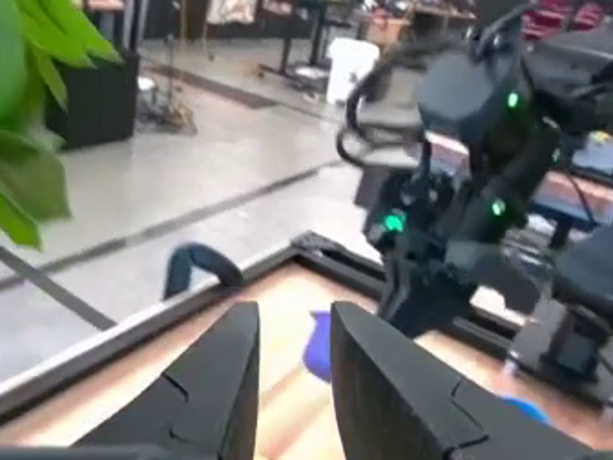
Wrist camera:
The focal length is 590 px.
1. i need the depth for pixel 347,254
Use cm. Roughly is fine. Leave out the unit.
88
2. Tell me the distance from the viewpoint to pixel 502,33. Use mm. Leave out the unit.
400
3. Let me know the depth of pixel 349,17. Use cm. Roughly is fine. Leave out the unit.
561
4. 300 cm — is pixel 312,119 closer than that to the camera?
no
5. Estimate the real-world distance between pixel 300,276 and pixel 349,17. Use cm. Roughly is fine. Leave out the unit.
523
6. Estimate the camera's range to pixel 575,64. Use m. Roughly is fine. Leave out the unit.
0.44
